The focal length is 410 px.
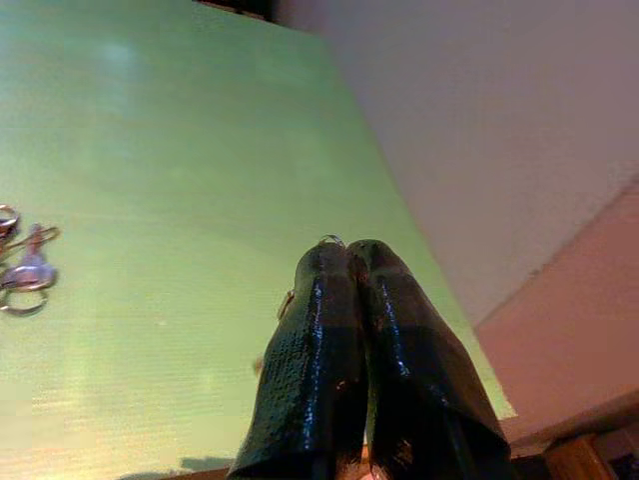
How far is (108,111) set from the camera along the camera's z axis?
0.33 m

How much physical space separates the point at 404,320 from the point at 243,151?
311mm

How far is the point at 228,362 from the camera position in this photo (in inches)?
8.66

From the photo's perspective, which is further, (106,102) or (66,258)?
(106,102)

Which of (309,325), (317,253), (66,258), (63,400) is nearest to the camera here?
(309,325)

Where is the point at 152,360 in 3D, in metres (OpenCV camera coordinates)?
(-0.087, 0.065, 0.208)

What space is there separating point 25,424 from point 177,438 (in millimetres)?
63

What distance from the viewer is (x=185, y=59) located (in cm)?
43.7

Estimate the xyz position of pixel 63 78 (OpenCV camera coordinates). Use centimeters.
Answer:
(-21.9, -13.4, 34.2)

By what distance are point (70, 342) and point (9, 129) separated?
17.7 centimetres

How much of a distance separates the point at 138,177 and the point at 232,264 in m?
0.10

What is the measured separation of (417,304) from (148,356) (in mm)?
182

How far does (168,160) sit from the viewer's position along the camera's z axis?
31.5 centimetres

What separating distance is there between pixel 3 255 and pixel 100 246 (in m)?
0.05

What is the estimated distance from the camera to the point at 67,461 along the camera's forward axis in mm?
168

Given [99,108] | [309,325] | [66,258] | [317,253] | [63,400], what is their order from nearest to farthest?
[309,325]
[317,253]
[63,400]
[66,258]
[99,108]

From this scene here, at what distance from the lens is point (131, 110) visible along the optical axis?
34.3 cm

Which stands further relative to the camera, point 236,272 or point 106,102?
point 106,102

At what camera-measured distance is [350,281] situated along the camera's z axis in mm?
77

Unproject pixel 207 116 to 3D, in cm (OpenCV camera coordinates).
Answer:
(-10.5, -11.0, 37.3)

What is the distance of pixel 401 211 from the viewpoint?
0.37 m

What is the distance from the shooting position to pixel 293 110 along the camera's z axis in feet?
1.42
